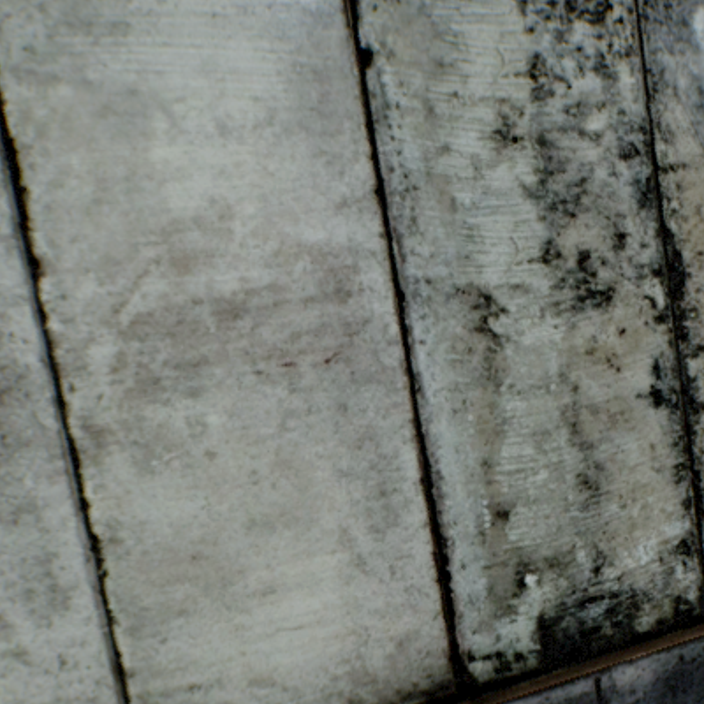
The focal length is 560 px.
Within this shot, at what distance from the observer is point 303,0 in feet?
7.15

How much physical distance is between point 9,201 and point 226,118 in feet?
2.52

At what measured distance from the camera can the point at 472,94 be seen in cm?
226

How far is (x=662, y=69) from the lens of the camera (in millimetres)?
2368

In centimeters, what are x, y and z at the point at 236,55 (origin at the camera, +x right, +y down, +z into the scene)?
(-40, -106, 215)

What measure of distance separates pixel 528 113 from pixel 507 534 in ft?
5.71

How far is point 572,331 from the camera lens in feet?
7.57

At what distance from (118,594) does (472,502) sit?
135cm

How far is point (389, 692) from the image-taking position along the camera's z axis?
220cm

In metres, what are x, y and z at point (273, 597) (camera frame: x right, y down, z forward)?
(-0.29, 0.94, 2.15)

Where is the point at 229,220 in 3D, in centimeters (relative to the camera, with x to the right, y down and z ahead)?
(-43, -47, 214)

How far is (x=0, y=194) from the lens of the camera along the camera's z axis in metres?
2.05

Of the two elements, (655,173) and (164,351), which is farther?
(655,173)

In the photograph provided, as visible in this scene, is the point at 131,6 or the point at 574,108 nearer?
the point at 131,6

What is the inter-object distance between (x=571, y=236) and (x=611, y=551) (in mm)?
1385

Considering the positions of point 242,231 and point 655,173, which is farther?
point 655,173

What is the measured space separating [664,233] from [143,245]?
2.12 meters

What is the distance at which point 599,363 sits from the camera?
2323 millimetres

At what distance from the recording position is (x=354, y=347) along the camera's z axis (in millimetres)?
2192

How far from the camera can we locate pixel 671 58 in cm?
237

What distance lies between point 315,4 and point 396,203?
768 millimetres
